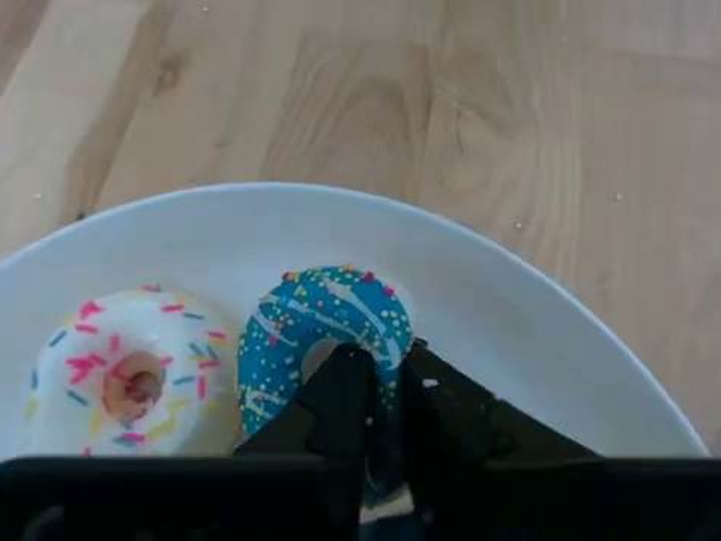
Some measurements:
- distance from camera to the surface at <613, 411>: 9.6 centimeters
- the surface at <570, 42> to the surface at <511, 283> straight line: 9.1 centimeters
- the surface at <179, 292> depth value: 10.4 centimeters
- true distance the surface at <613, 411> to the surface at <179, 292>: 9.1 centimeters
